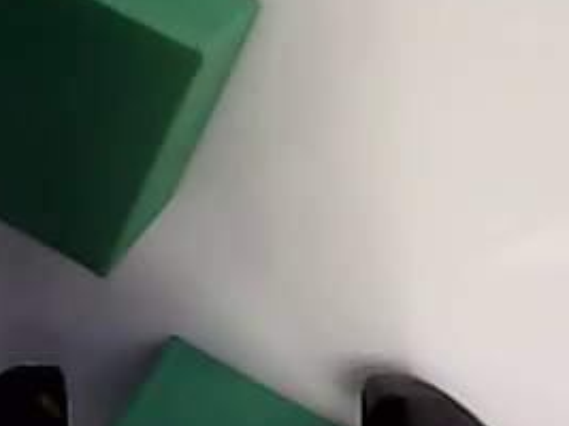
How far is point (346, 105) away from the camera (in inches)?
4.02

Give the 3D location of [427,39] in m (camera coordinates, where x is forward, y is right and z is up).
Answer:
(0.099, 0.012, 0.015)

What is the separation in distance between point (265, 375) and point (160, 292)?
1.3 centimetres

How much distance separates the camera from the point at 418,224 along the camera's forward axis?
105 mm

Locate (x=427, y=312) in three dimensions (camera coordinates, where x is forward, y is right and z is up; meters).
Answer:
(0.108, 0.013, -0.009)

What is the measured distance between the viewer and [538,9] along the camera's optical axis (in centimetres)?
9.7

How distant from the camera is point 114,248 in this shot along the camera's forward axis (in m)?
0.086

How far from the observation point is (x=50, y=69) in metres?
0.081

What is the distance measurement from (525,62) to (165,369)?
0.042 metres

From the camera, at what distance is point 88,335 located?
4.42 inches

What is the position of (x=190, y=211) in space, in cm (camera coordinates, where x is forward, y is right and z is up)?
(10.7, -0.8, 0.0)

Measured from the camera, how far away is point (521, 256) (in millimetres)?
105

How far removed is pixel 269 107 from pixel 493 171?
0.81 inches

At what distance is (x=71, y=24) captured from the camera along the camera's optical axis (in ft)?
0.261

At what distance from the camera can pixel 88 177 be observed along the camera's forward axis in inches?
3.28

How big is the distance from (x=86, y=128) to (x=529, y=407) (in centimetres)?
5.3

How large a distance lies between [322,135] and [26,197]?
0.097ft

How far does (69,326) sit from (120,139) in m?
0.035
